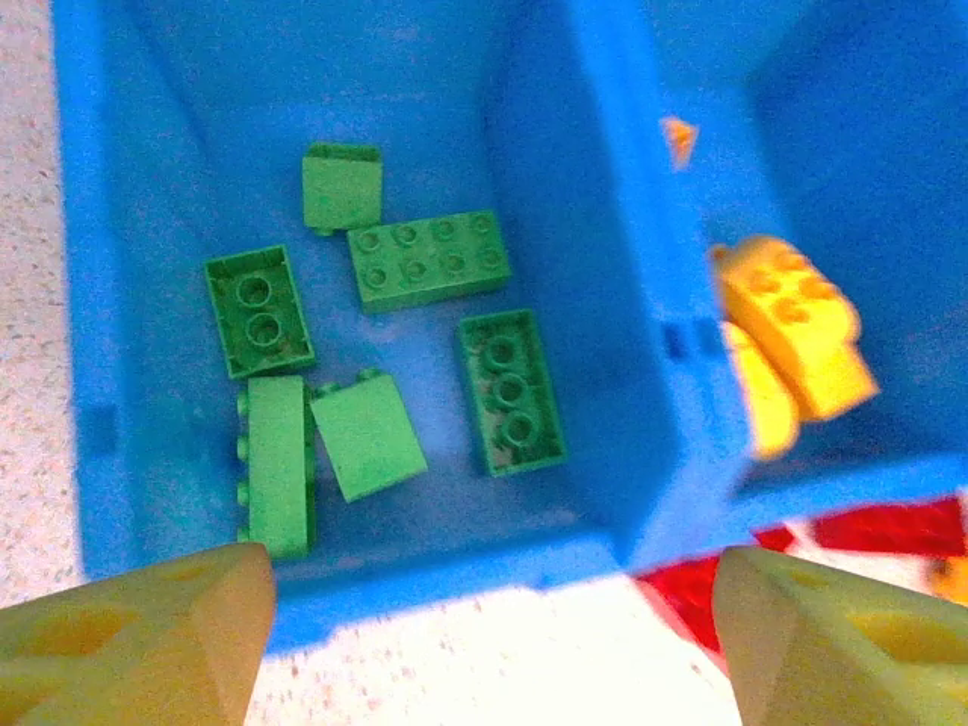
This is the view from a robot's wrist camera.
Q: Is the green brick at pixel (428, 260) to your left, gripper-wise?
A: Yes
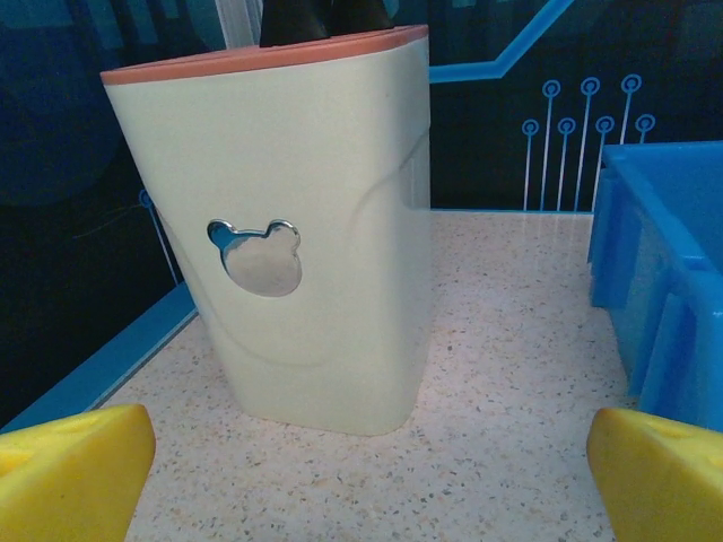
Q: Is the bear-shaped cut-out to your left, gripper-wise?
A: Yes
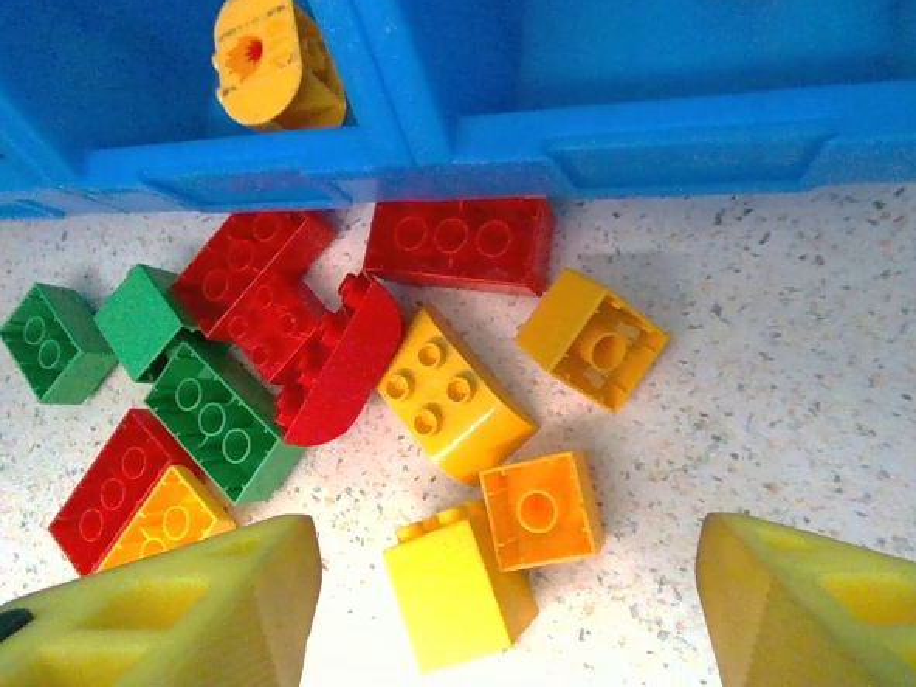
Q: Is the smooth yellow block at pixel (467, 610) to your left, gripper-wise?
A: Yes
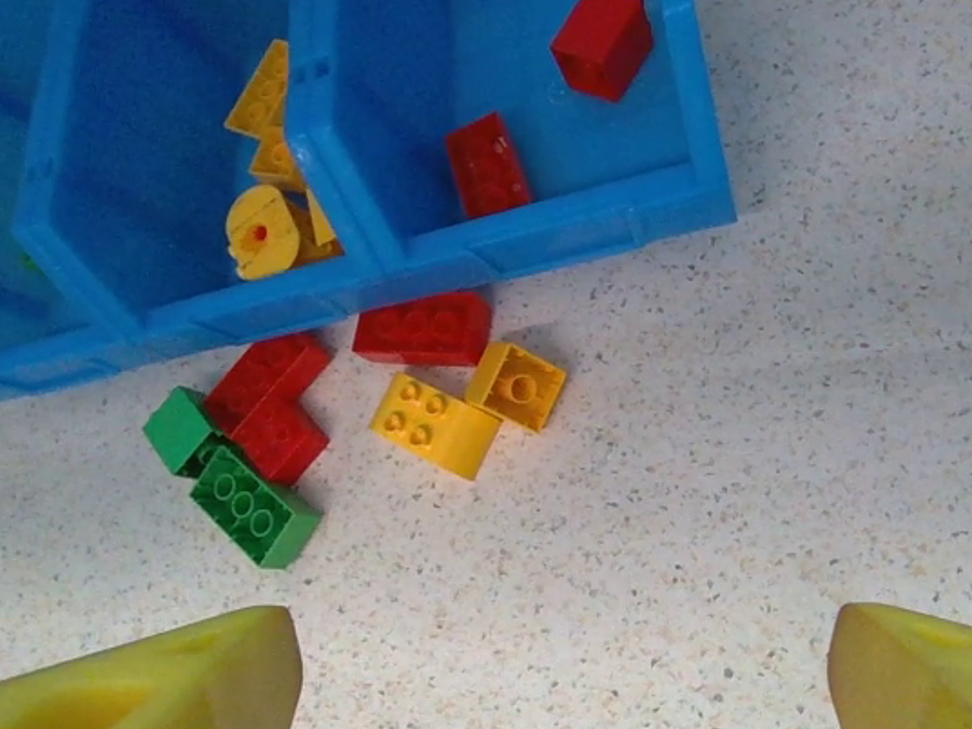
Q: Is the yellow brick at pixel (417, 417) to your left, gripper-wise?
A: Yes
